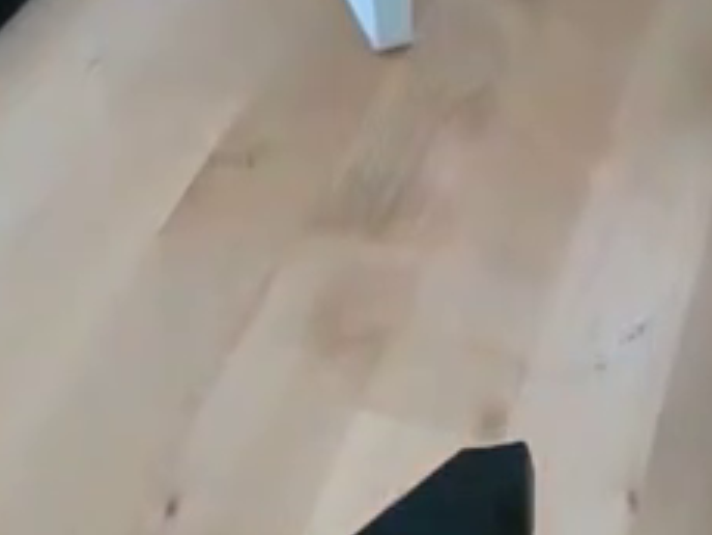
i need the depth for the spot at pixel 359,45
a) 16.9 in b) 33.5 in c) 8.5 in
a) 16.9 in
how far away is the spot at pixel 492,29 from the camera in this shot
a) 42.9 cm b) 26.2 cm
a) 42.9 cm
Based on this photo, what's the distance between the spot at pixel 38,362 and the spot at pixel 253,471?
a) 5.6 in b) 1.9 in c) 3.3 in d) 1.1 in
c) 3.3 in
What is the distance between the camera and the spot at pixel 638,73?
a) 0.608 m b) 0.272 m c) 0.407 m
c) 0.407 m
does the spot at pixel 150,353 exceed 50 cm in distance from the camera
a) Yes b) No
b) No
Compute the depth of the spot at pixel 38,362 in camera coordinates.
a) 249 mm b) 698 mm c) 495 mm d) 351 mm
d) 351 mm
